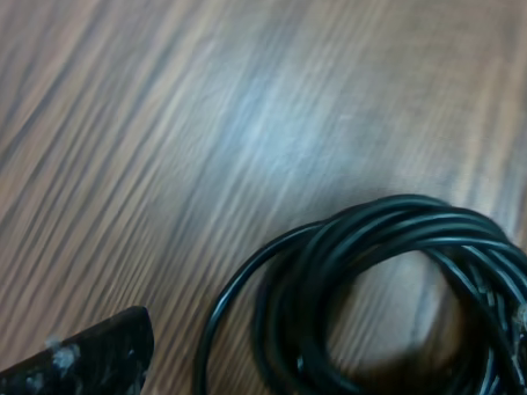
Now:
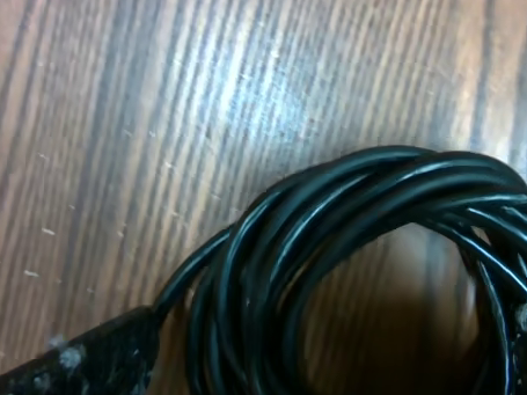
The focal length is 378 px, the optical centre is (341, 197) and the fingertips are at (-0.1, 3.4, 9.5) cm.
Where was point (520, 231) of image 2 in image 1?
[498, 267]
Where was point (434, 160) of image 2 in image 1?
[448, 211]
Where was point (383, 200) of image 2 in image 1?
[409, 232]
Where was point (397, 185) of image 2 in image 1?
[420, 223]
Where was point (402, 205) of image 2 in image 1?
[421, 237]
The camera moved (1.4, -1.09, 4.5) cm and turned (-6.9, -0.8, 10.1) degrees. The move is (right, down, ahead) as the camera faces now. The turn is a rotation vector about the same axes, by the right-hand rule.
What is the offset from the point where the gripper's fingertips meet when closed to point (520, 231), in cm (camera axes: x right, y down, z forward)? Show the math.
Same point in image 1: (498, 267)
Lens distortion: small
With the camera's turn undone = (498, 267) rotated by (6.9, 0.8, -10.1) degrees = (508, 192)
Disparity in y = 192 - 231 = -39 px
Pixels from centre = 192 - 197 = -5 px
Depth = (focal length · move down - pixels from centre · move ahead) / disparity = (378 · (-1.09) - (-5) · 4.5) / (-39) = (-412.02 - (-22.5)) / (-39) = -389.52 / (-39) = 10.0 cm
Right of the camera = (x - centre x) · depth / focal length = (520 - 341) · 10.0 / 378 = 4.7 cm
Down from the camera = (y - centre y) · depth / focal length = (231 - 197) · 10.0 / 378 = 0.9 cm
Offset = (right, down, depth) - fingertips = (4.7, 0.9, 10.0) - (-0.1, 3.4, 9.5) = (4.8, -2.5, 0.5) cm
Between the fingers? no
